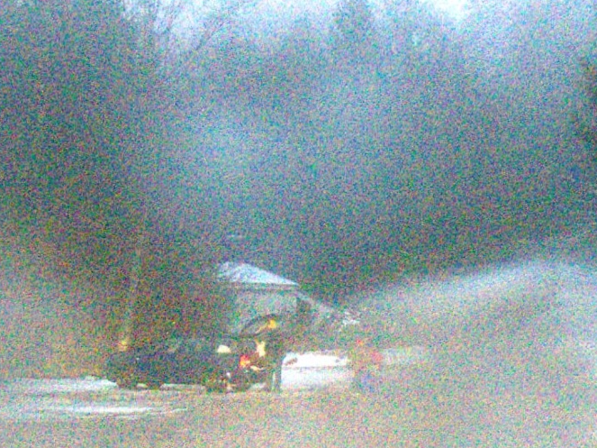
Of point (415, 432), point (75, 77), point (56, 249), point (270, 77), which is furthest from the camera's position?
point (56, 249)

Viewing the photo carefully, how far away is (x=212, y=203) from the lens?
46.1 metres

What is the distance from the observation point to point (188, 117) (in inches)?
1673

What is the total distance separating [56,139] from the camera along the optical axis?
3724cm

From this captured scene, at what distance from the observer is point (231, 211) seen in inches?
1675

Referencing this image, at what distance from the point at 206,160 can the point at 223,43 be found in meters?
3.25

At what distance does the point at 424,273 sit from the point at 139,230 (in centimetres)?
2792

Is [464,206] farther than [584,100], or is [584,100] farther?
[464,206]

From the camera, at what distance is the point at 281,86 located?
43.1 m

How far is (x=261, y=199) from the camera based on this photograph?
4171cm

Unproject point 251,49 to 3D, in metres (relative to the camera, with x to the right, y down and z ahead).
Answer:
(-1.33, -4.76, 42.21)

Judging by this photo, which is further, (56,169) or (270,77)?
(270,77)

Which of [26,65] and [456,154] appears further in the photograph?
[456,154]

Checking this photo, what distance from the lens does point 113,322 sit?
41.5m

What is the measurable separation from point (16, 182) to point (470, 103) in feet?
112

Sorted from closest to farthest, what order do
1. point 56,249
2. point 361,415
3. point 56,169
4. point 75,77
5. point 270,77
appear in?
1. point 361,415
2. point 75,77
3. point 56,169
4. point 270,77
5. point 56,249

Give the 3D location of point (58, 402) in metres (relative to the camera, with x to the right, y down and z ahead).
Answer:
(-5.21, 3.70, 31.62)

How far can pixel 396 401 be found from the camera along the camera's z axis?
108ft

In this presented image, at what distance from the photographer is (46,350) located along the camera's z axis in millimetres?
41568

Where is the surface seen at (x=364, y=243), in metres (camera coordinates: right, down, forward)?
(3.10, 0.89, 68.57)

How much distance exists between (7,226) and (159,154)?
5.67 m

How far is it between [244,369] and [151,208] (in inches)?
175

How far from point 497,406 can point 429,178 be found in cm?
3751
